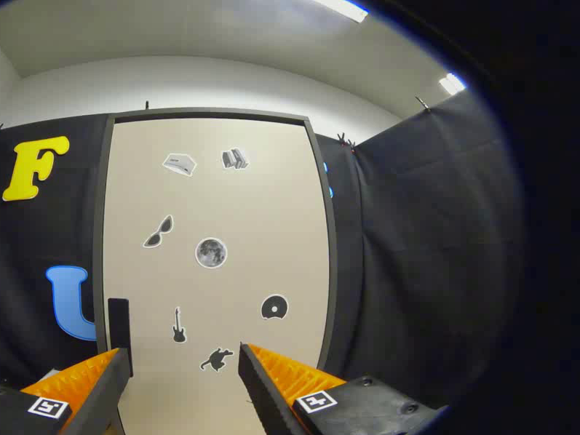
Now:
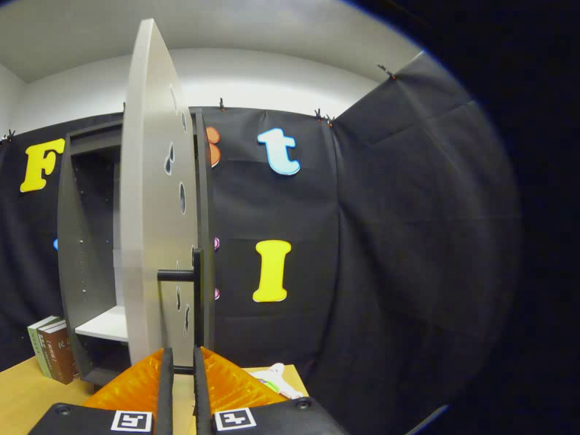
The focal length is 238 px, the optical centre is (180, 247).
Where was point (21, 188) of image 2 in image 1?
[4, 196]
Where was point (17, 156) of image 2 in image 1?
[3, 154]
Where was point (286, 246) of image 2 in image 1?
hidden
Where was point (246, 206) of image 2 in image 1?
hidden
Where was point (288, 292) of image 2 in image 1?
hidden
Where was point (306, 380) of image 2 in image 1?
hidden
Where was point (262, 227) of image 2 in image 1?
hidden
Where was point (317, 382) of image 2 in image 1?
hidden
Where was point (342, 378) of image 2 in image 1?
hidden
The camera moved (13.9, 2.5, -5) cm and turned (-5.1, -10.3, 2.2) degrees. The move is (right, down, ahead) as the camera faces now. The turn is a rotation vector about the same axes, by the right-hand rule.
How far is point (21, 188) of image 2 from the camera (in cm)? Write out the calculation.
Same point in image 1: (4, 196)
Lens distortion: too large to triangulate
Depth ≈ 97.7 cm
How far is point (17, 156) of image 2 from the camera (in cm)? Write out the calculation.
Same point in image 1: (3, 154)
Lens distortion: too large to triangulate
Depth ≈ 97.9 cm
